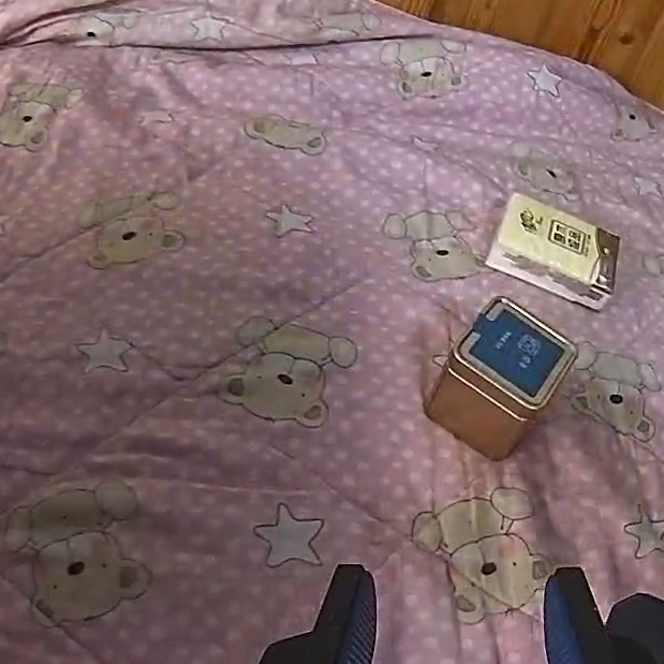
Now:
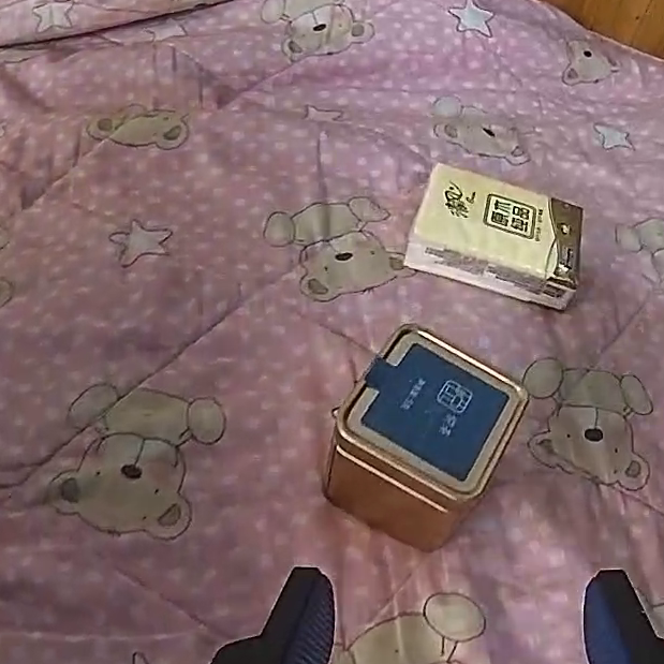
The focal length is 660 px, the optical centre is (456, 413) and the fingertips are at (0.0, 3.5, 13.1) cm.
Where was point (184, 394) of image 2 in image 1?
[325, 332]
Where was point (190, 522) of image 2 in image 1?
[328, 419]
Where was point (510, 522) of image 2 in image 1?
[553, 448]
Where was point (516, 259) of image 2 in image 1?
[569, 268]
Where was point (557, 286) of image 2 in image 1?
[597, 292]
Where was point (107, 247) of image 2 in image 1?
[263, 221]
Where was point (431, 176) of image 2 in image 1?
[509, 201]
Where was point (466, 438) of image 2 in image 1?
[535, 372]
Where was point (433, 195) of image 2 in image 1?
[511, 215]
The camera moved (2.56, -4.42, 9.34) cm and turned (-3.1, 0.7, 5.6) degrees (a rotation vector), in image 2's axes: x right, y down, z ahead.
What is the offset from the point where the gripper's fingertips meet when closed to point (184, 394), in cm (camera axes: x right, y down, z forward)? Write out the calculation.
In image 1: (325, 332)
Lens distortion: too large to triangulate
Depth by eye ≈ 22.7 cm
Right of the camera ≈ -10.0 cm
Down from the camera ≈ -0.7 cm
From the fingertips = (right, down, depth) − fingertips = (-10.0, -0.7, 22.7) − (0.0, 3.5, 13.1) = (-10.0, -4.2, 9.6) cm
Between the fingers? no
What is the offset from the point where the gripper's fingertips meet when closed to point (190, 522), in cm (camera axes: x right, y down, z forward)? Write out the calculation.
In image 1: (328, 419)
Lens distortion: too large to triangulate
Depth by eye ≈ 20.6 cm
Right of the camera ≈ -8.9 cm
Down from the camera ≈ 3.6 cm
From the fingertips = (right, down, depth) − fingertips = (-8.9, 3.6, 20.6) − (0.0, 3.5, 13.1) = (-8.9, 0.1, 7.5) cm
Between the fingers? no
